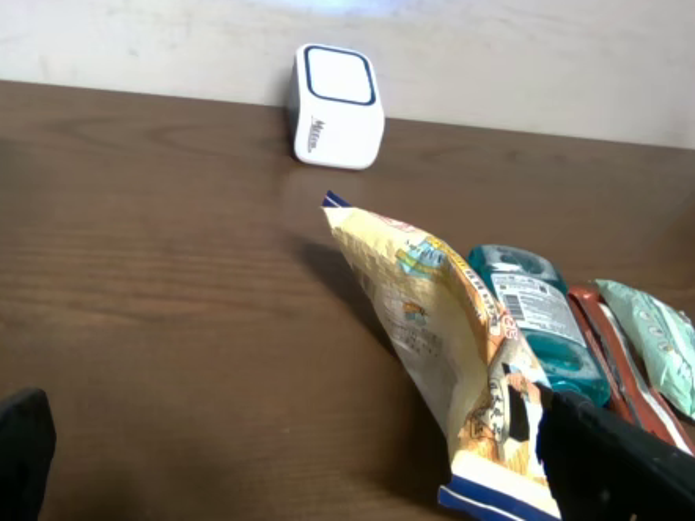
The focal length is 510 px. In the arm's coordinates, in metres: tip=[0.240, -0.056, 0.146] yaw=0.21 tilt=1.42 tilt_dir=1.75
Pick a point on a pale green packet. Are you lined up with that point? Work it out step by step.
Pale green packet: at (686, 378)
Going straight down, the gripper lands: below the image
Gap right in the image ≈ 0.290 m
Gap up in the image ≈ 0.160 m
Image right, in the arm's axes = (cos(yaw), sin(yaw)) = (cos(0.21), sin(0.21)) = (0.978, 0.208)
Image up, in the arm's axes = (-sin(yaw), cos(yaw)) = (-0.208, 0.978)
Move = gap right × image right + gap up × image up = 0.290 × (0.978, 0.208) + 0.160 × (-0.208, 0.978) = (0.250, 0.217) m
New position = tip + move = (0.240, -0.056) + (0.250, 0.217) = (0.490, 0.161) m
Distance to move = √(0.250² + 0.217²) = 0.331 m
Lined up (within 0.02 m)? 0.331 ≥ 0.02, so no
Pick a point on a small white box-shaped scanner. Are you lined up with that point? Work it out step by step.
Small white box-shaped scanner: at (332, 106)
Going straight down, the gripper lands: below the image
Gap right in the image ≈ 0.058 m
Gap up in the image ≈ 0.420 m
Image right, in the arm's axes = (cos(yaw), sin(yaw)) = (cos(0.21), sin(0.21)) = (0.978, 0.208)
Image up, in the arm's axes = (-sin(yaw), cos(yaw)) = (-0.208, 0.978)
Move = gap right × image right + gap up × image up = 0.058 × (0.978, 0.208) + 0.420 × (-0.208, 0.978) = (-0.031, 0.423) m
New position = tip + move = (0.240, -0.056) + (-0.031, 0.423) = (0.209, 0.367) m
Distance to move = √((-0.031)² + 0.423²) = 0.424 m
Lined up (within 0.02 m)? 0.424 ≥ 0.02, so no
